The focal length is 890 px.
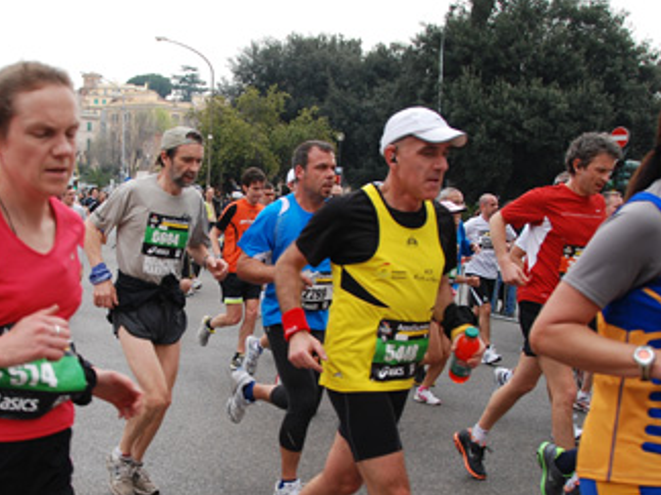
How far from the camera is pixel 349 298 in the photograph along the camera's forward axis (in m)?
3.64

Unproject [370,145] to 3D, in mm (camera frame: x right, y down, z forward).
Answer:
(1933, -5096, 45844)

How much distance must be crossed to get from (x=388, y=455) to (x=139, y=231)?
8.61ft

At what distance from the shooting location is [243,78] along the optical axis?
52.7 metres

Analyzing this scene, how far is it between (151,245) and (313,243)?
202 cm

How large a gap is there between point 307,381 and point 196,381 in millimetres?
4002

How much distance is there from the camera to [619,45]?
3555cm

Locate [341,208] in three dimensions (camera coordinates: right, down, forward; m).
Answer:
(0.04, -0.15, 3.63)

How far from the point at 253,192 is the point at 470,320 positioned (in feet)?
25.6

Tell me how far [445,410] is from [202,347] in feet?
12.8

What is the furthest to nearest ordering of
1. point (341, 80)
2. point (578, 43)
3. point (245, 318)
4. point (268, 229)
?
1. point (341, 80)
2. point (578, 43)
3. point (245, 318)
4. point (268, 229)

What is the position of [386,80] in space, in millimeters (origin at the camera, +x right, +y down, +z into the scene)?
(2561, -7836, 43202)

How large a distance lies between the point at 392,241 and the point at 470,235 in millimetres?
9142

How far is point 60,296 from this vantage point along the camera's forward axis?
91.9 inches

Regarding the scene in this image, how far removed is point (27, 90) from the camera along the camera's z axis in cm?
224

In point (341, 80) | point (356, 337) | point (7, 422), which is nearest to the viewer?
point (7, 422)

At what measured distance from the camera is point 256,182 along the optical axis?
37.5ft

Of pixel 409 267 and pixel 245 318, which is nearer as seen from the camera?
pixel 409 267

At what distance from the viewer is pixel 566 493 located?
5.34 meters

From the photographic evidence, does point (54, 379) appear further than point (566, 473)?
No

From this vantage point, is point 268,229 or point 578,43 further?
point 578,43

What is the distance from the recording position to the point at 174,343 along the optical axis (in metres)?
5.52

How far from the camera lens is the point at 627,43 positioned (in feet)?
117
